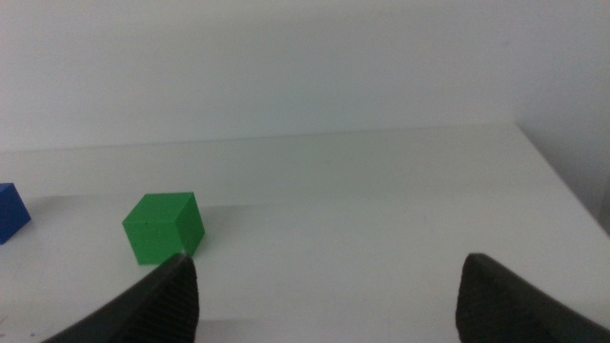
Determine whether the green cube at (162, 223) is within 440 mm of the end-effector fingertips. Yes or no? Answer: yes
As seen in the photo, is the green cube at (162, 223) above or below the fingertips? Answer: above
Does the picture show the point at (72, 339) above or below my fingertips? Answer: below
